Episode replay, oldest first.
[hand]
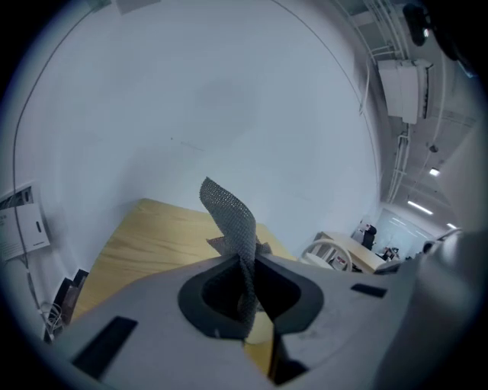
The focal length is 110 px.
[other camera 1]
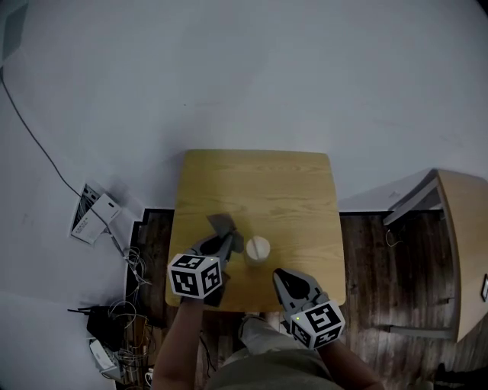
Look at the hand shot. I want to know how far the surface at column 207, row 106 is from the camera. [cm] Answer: 33.6 cm
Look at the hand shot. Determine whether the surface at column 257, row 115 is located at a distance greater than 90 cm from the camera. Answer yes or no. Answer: No
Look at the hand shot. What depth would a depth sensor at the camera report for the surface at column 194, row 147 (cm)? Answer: 37.6 cm
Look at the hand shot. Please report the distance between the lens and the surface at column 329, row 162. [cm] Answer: 70.0 cm
